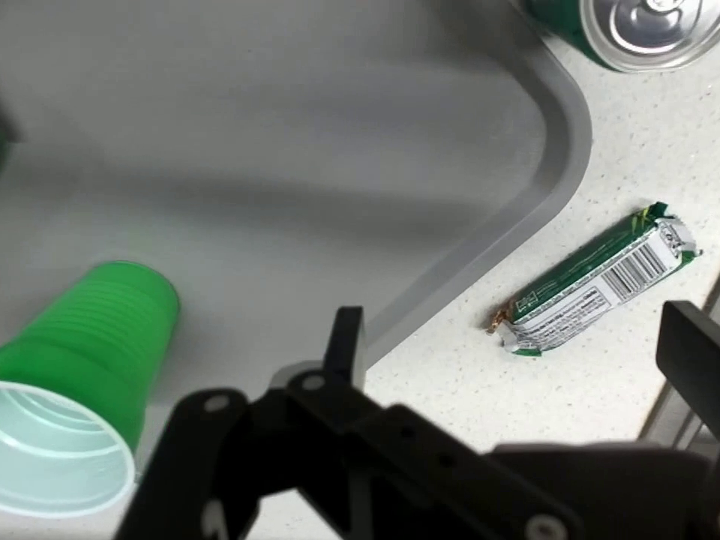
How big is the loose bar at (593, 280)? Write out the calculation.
True size ~ 13.3 cm
Opposite edges: (501, 340), (683, 223)
Apparent size = sqrt((683 - 501)**2 + (340 - 223)**2) = 216 px
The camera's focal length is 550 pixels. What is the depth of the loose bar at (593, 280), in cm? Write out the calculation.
Depth = focal length * true size / apparent size = 550 * 13.3 / 216 = 33.9 cm
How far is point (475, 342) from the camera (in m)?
0.378
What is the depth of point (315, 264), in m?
0.337
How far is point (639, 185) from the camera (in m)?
0.318
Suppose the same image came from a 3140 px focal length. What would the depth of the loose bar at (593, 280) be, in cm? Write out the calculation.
Depth = focal length * true size / apparent size = 3140 * 13.3 / 216 = 193.3 cm
